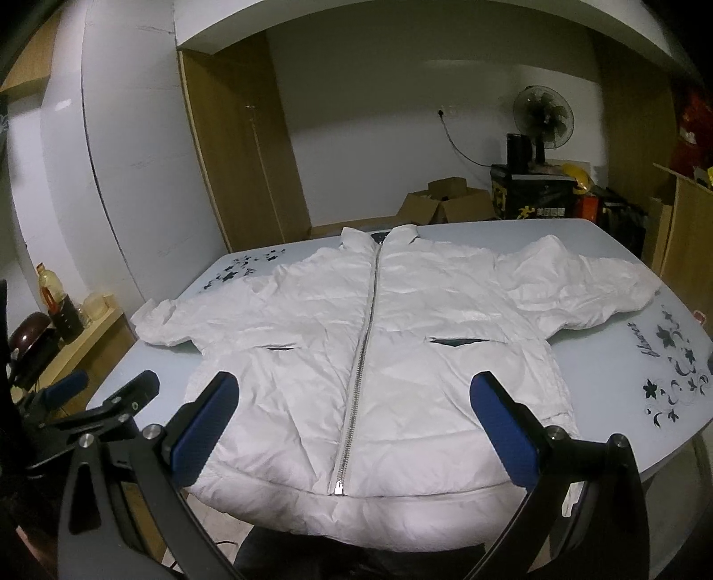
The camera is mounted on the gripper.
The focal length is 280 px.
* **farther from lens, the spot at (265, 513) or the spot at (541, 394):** the spot at (541, 394)
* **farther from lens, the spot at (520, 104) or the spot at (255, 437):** the spot at (520, 104)
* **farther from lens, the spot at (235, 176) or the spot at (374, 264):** the spot at (235, 176)
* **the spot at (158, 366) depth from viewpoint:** 49.9 cm
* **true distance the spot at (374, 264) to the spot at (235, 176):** 97.3 cm
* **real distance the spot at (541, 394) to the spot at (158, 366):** 71.2 cm
